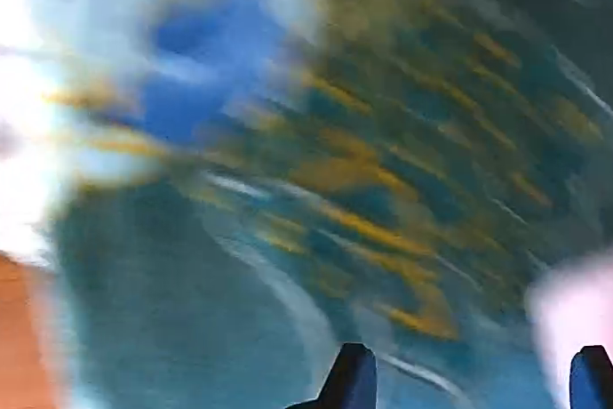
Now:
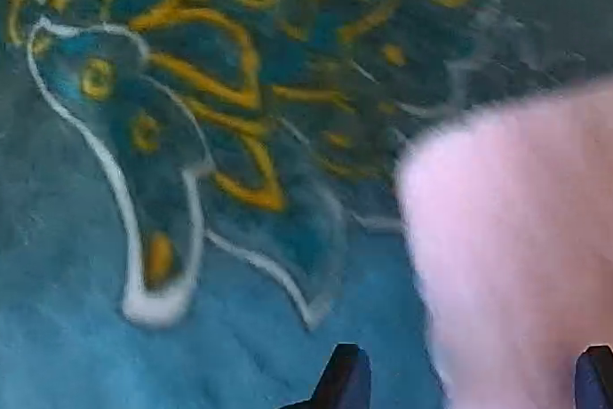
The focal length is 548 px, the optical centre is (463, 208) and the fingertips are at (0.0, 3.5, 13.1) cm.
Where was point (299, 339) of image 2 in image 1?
out of view
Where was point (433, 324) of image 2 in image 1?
out of view
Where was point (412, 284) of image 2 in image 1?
[542, 383]
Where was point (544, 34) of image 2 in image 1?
out of view
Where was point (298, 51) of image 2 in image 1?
[448, 194]
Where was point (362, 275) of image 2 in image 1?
[507, 379]
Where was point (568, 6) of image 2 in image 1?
out of view
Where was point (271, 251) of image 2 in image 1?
[439, 368]
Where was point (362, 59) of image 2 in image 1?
[503, 196]
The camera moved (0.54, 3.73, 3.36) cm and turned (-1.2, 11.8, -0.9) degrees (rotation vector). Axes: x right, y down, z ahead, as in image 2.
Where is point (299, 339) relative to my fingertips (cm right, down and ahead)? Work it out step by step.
Match in image 1: out of view, so can't triangulate
Estimated depth ≈ 13.9 cm
Right of the camera ≈ -4.4 cm
Down from the camera ≈ 3.5 cm
Offset = (right, down, depth) - fingertips = (-4.4, 3.5, 13.9) - (0.0, 3.5, 13.1) = (-4.4, 0.0, 0.8) cm
Is that point where the fingertips would close? maybe
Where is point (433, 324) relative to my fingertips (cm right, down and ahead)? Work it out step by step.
Match in image 1: out of view, so can't triangulate
Estimated depth ≈ 15.3 cm
Right of the camera = (x - centre x) × depth / focal length = (433 - 463) × 15.3 / 548 = -0.8 cm
Down from the camera = (y - centre y) × depth / focal length = (324 - 208) × 15.3 / 548 = 3.2 cm
Offset = (right, down, depth) - fingertips = (-0.8, 3.2, 15.3) - (0.0, 3.5, 13.1) = (-0.8, -0.3, 2.2) cm
Is that point where the fingertips would close? no
